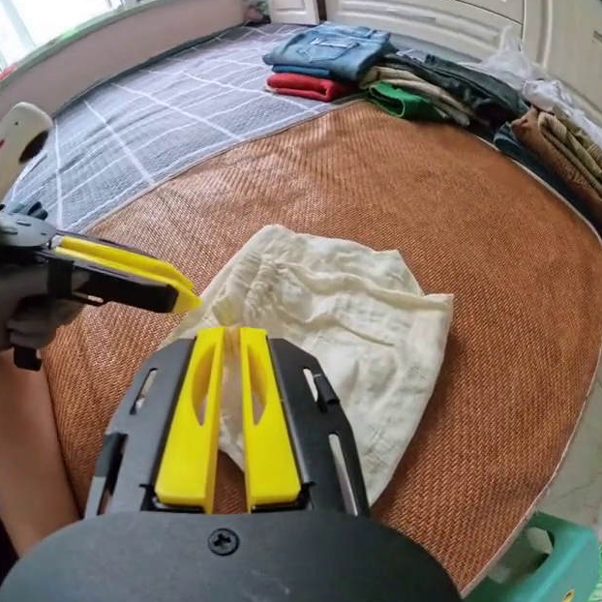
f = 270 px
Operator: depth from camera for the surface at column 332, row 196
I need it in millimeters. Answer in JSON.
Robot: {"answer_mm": 354}
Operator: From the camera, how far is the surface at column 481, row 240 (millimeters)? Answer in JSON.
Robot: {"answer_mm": 322}
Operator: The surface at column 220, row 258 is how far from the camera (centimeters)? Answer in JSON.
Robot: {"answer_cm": 29.4}
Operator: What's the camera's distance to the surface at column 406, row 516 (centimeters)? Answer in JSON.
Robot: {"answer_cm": 16.4}
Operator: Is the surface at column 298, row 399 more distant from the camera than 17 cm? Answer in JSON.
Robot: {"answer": false}
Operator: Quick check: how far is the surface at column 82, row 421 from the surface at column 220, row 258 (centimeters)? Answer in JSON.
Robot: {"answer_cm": 22.9}
